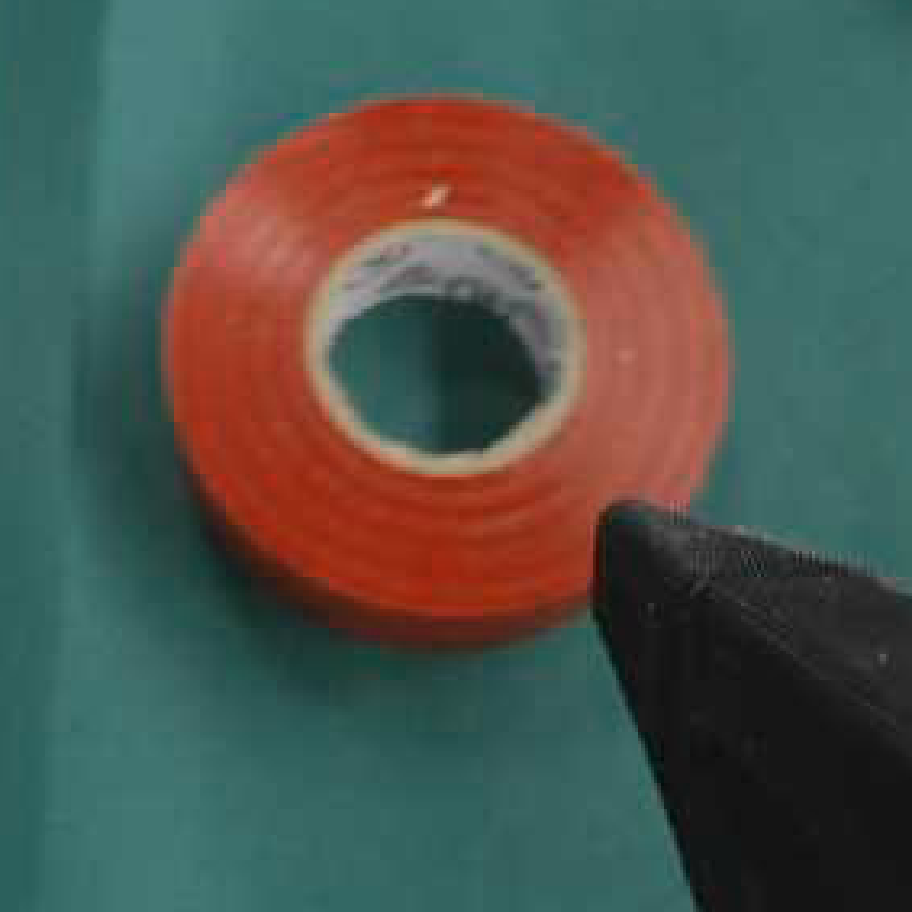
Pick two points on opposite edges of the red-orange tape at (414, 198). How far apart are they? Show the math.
Actual size ≈ 7.5 cm
Opposite edges: (244, 554), (630, 169)
Apparent size = √((630 - 244)² + (554 - 169)²) = 545 px
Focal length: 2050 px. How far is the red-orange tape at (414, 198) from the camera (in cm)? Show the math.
Depth = focal length · actual size / apparent size = 2050 · 7.5 / 545 = 28.2 cm
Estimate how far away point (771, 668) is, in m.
0.123
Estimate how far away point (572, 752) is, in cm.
26.9
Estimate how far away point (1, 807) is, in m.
0.264
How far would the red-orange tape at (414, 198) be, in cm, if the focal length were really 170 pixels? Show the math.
Depth = focal length · actual size / apparent size = 170 · 7.5 / 545 = 2.3 cm
